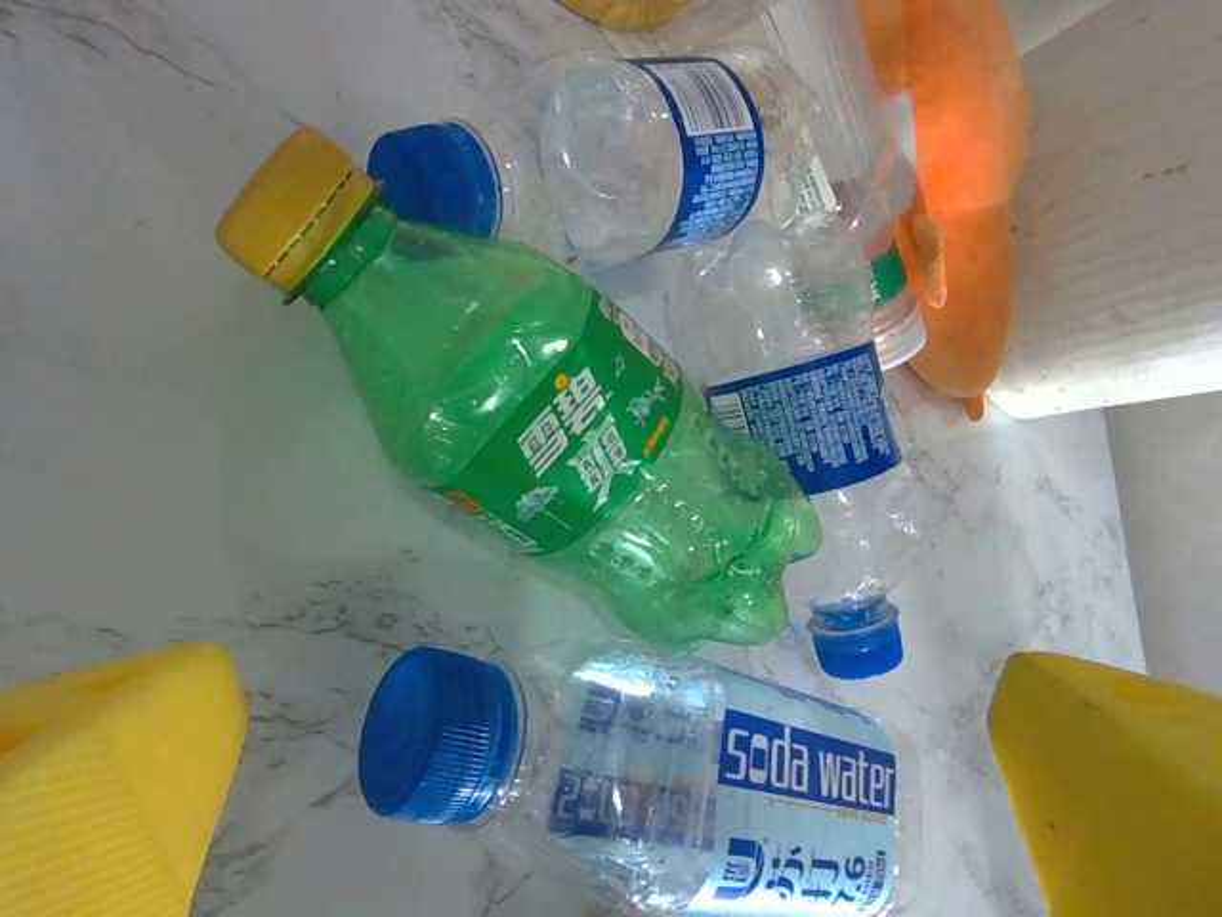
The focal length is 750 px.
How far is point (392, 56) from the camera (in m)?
0.208
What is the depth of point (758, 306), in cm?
23.6
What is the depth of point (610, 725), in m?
0.160
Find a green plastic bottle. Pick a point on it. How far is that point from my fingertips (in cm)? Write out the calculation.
Where the fingertips would meet: pixel (615, 688), depth ≈ 9.5 cm
Green plastic bottle: pixel (516, 392), depth ≈ 15.0 cm
Ahead = object depth - fingertip depth = 15.0 - 9.5 = 5.5 cm
Right of the fingertips ≈ -1.9 cm
Down from the fingertips ≈ -4.2 cm
Straight-line distance = sqrt(ahead^2 + right^2 + down^2) = sqrt(5.5^2 + (-1.9)^2 + (-4.2)^2) = 7.2 cm
